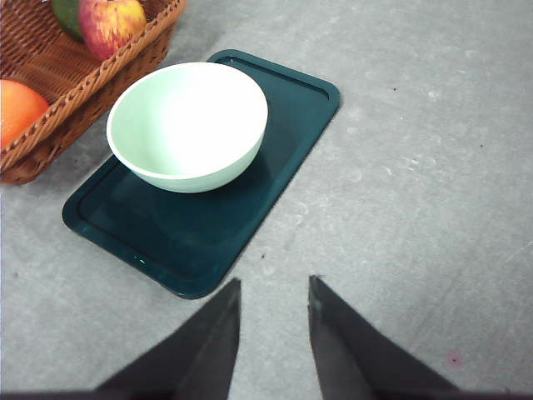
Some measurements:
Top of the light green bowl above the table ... 62 millimetres.
